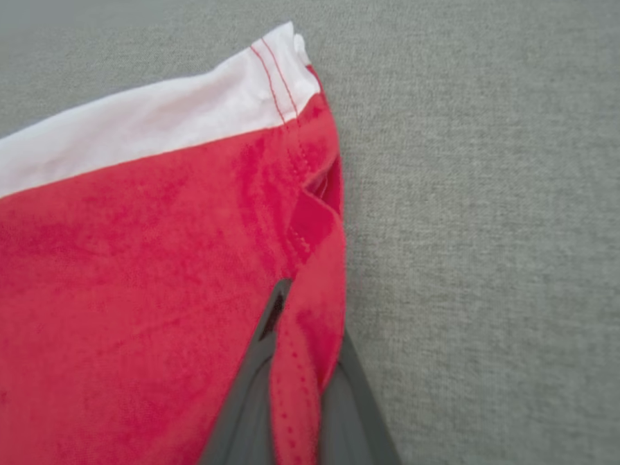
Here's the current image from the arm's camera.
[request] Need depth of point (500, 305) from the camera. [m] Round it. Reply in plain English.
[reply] Point (500, 305) lies at roughly 0.09 metres from the camera.
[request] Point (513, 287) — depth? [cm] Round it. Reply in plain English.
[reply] Point (513, 287) lies at roughly 9 centimetres from the camera.
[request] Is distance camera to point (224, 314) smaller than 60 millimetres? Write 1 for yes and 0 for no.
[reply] 0
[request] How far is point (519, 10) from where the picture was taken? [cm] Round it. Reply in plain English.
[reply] The estimated depth of point (519, 10) from the camera is 14 centimetres.
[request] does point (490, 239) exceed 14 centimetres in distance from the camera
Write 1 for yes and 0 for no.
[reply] 0
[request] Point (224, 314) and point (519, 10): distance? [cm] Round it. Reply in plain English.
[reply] As the crow flies, point (224, 314) to point (519, 10) is 17 centimetres.
